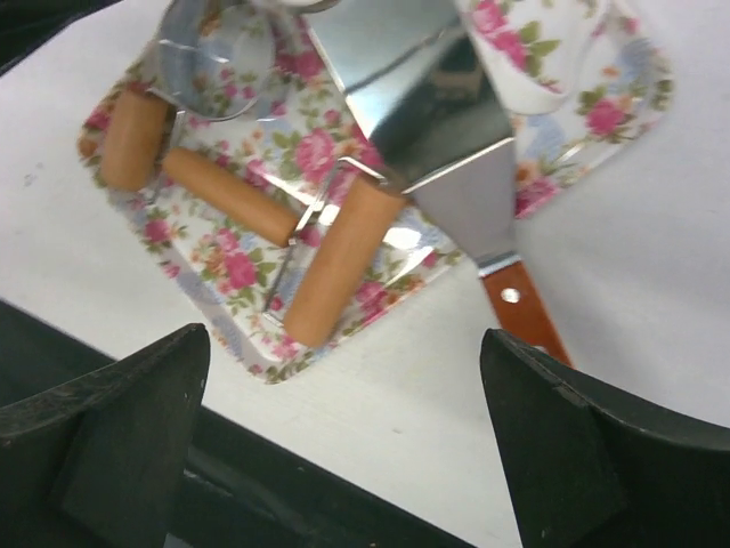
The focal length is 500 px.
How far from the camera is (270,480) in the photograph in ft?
1.228

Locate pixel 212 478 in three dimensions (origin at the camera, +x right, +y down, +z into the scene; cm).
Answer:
(-12.1, 16.2, 38.8)

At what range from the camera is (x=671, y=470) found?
0.062m

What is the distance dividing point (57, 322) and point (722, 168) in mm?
457

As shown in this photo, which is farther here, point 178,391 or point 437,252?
point 437,252

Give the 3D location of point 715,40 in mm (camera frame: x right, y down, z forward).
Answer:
(168, -112, 238)

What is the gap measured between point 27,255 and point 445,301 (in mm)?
322

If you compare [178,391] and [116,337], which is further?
[116,337]

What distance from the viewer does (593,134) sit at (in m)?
0.259

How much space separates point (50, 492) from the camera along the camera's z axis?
7.0 cm

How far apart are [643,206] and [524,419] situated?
201 millimetres

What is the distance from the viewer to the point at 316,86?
11.23 inches

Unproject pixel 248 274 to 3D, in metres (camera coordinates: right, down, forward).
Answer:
(-0.078, 0.000, 0.330)

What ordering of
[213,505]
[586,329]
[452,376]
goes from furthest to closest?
[213,505] → [452,376] → [586,329]

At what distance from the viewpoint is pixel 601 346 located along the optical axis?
0.289 meters

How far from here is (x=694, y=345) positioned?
277mm

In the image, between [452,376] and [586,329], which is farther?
[452,376]

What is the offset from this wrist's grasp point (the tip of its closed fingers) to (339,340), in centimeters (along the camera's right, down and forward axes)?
(-1.0, 2.4, 16.2)

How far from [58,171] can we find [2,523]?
0.355 meters

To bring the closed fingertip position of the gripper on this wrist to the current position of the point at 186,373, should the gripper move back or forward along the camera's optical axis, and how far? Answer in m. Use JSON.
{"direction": "back", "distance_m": 0.022}

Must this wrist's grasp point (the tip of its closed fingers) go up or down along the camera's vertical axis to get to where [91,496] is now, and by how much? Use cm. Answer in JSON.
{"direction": "down", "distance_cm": 1.9}

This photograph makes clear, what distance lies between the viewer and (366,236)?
273 mm

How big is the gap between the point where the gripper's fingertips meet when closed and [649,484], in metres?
0.095

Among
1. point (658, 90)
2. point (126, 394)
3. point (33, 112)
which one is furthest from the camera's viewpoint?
point (33, 112)

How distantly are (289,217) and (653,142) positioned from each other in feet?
0.648

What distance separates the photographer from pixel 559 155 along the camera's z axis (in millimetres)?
266

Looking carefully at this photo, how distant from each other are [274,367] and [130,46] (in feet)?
0.751
